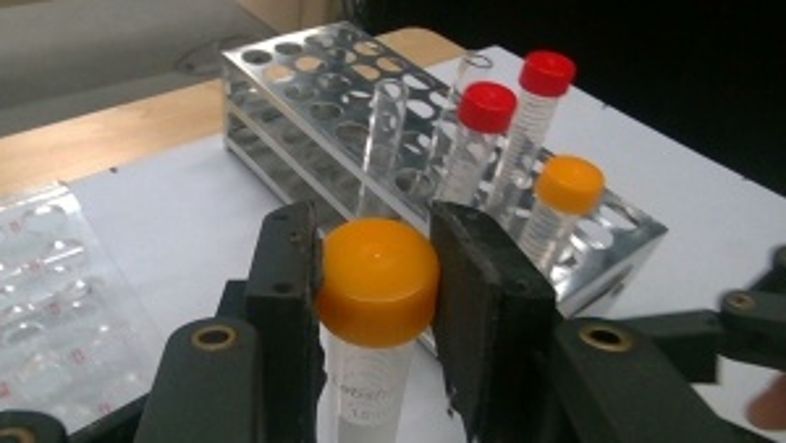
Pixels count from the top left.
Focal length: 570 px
**Question:** What is the distance between the camera and the orange cap at 569,182, in cm? Reply in plain English.
**Answer:** Along the camera's viewing axis, the orange cap at 569,182 is 19.2cm out.

**Question:** What's the camera's distance to the orange-capped tube at 378,294, in cm? Reply in plain English.
**Answer:** The orange-capped tube at 378,294 lies at roughly 8.6cm from the camera.

**Question:** How far should the jaws open to grab the orange cap at 569,182, in cm? Reply in plain English.
**Answer:** The orange cap at 569,182 has a width of 2.0cm.

**Question:** what's the real distance the orange-capped tube at 378,294 to the orange cap at 569,182
Measure in cm. Reply in plain English.
**Answer:** The straight-line distance between the orange-capped tube at 378,294 and the orange cap at 569,182 is 13.4cm.

